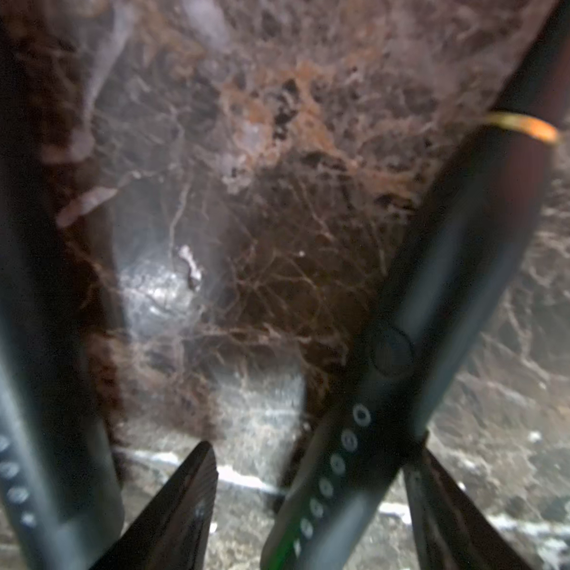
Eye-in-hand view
<question>In order to align with the black electric toothbrush at x=370, y=414, should the arm translate left or right?</question>
<answer>right</answer>
<question>i need the depth for the black electric toothbrush at x=370, y=414
In inches, please. Number only.</question>
<answer>3.0</answer>
